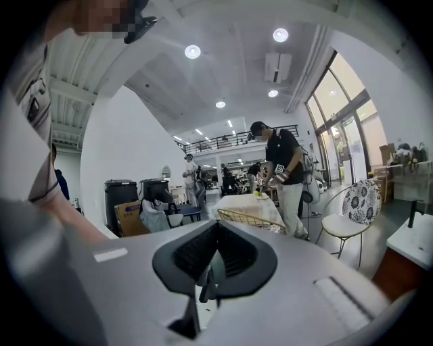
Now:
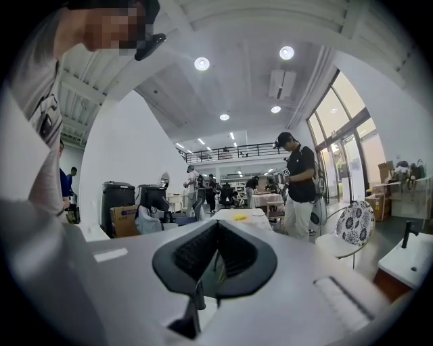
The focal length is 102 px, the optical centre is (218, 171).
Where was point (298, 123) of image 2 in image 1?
[297, 106]
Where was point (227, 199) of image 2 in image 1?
[230, 187]
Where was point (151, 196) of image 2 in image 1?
[154, 190]
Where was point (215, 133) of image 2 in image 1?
[212, 122]
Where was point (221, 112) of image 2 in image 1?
[217, 100]
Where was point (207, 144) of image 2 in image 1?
[205, 134]
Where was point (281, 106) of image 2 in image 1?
[279, 90]
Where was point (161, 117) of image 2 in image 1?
[155, 111]
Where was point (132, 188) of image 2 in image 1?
[134, 183]
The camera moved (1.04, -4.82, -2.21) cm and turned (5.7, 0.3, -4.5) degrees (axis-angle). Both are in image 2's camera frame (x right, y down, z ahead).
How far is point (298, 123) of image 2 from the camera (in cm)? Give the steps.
Match in image 1: (297, 106)
Lens distortion: too large to triangulate
Depth ≈ 507.0 cm
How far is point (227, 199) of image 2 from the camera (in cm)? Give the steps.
Match in image 1: (230, 187)
Lens distortion: small
Corrected for the turn = (230, 187) rotated by (-5.7, -0.3, 4.5) degrees = (228, 198)
Shift in x = 228 - 227 = 1 px, too small to triangulate
Depth ≈ 399.0 cm
